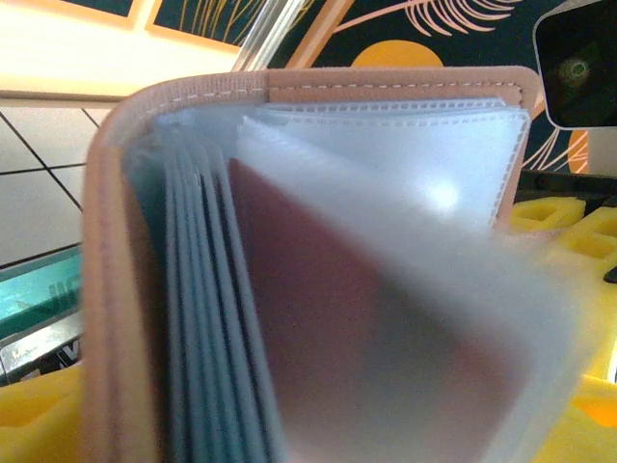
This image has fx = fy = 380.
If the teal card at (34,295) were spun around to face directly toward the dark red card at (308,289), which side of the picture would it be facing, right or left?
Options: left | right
right
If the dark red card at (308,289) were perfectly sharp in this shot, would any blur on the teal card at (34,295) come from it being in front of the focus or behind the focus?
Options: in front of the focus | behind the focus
behind the focus
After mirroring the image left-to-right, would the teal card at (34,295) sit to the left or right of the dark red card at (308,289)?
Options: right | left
right
